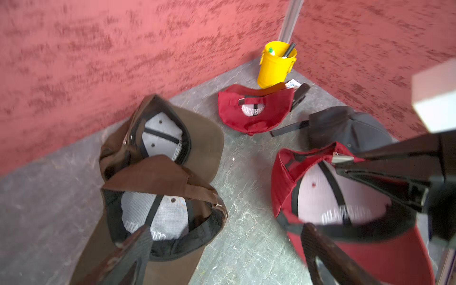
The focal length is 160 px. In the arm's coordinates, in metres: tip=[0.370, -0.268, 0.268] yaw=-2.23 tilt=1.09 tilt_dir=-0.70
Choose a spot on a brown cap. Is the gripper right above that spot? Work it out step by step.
Brown cap: pixel (155, 176)
Where the gripper would land: (216, 254)
Gap right in the picture ≈ -0.092 m
Gap up in the picture ≈ 0.081 m
Picture right, in the arm's axes = (cos(yaw), sin(yaw)) = (cos(-2.23), sin(-2.23)) = (-0.612, -0.790)
Picture up, in the arm's axes = (-sin(yaw), cos(yaw)) = (0.790, -0.612)
Move = gap right * picture right + gap up * picture up = -0.092 * (-0.612, -0.790) + 0.081 * (0.790, -0.612) = (0.120, 0.023) m
New position = tip + move = (0.370, -0.268) + (0.120, 0.023) = (0.490, -0.245) m
Length of the move = sqrt(0.120^2 + 0.023^2) = 0.122 m
Lined up (within 0.02 m)? 0.122 >= 0.02, so no
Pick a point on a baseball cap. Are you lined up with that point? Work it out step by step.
Baseball cap: pixel (345, 126)
Where the gripper would land: (216, 254)
Gap right in the picture ≈ 0.283 m
Gap up in the picture ≈ 0.224 m
Picture right, in the arm's axes = (cos(yaw), sin(yaw)) = (cos(-2.23), sin(-2.23)) = (-0.612, -0.790)
Picture up, in the arm's axes = (-sin(yaw), cos(yaw)) = (0.790, -0.612)
Move = gap right * picture right + gap up * picture up = 0.283 * (-0.612, -0.790) + 0.224 * (0.790, -0.612) = (0.004, -0.361) m
New position = tip + move = (0.370, -0.268) + (0.004, -0.361) = (0.374, -0.629) m
Length of the move = sqrt(0.004^2 + (-0.361)^2) = 0.361 m
Lined up (within 0.02 m)? 0.361 >= 0.02, so no
